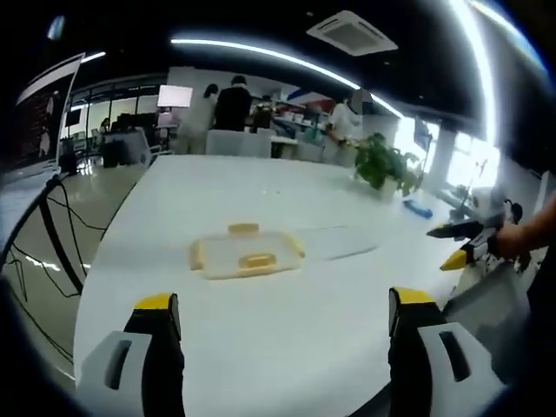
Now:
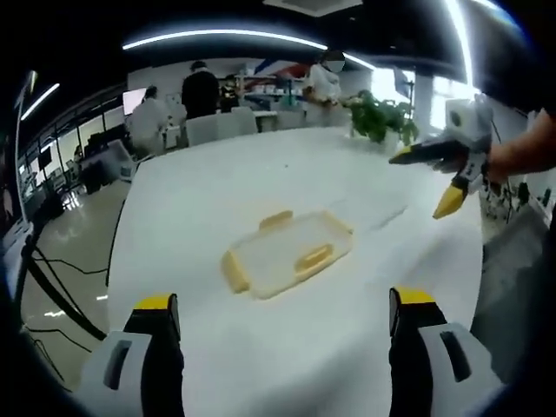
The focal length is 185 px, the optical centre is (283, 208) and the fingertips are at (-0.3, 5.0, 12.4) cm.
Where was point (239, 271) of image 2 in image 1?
[199, 255]
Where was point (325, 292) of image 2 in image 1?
[257, 290]
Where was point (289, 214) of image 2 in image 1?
[256, 227]
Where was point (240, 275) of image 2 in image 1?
[198, 258]
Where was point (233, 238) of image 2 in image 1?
[207, 233]
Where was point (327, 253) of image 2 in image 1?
[270, 261]
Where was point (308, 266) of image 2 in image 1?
[251, 266]
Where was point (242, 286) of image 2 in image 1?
[197, 265]
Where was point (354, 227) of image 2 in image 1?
[306, 251]
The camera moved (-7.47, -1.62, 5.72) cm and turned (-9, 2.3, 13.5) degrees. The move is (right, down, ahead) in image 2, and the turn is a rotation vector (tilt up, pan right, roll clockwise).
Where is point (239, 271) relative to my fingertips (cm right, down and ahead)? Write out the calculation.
Same point in image 1: (199, 255)
Lens distortion: too large to triangulate
Depth ≈ 22.0 cm
Right of the camera ≈ -5.7 cm
Down from the camera ≈ 8.0 cm
From the fingertips = (right, down, depth) - fingertips = (-5.7, 8.0, 22.0) - (-0.3, 5.0, 12.4) = (-5.4, 3.0, 9.6) cm
Is that point where the fingertips would close? no
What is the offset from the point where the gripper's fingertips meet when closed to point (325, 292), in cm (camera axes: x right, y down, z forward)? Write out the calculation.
Same point in image 1: (257, 290)
Lens distortion: too large to triangulate
Depth ≈ 20.8 cm
Right of the camera ≈ 5.2 cm
Down from the camera ≈ 10.4 cm
From the fingertips = (right, down, depth) - fingertips = (5.2, 10.4, 20.8) - (-0.3, 5.0, 12.4) = (5.5, 5.4, 8.4) cm
Is that point where the fingertips would close? no
